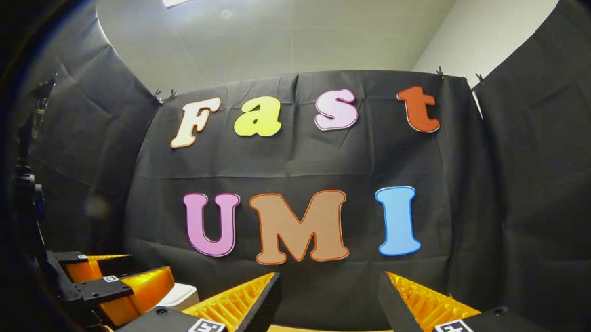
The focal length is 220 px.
point (381, 221) z distance from camera	69.8 cm.
point (316, 204) camera range	76.1 cm.
point (299, 234) vs point (333, 42) farther	Point (333, 42).
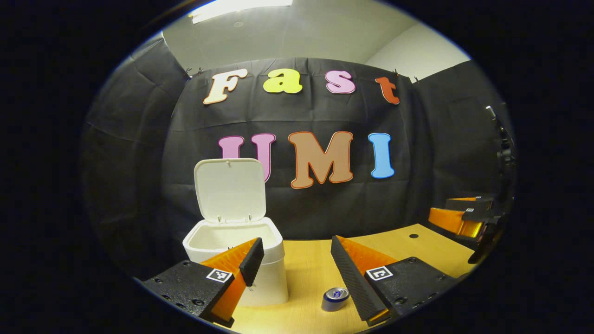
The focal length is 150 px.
point (270, 269) z distance from camera	22.7 cm.
point (384, 151) camera range	70.2 cm.
point (240, 192) vs point (385, 121) farther	Point (385, 121).
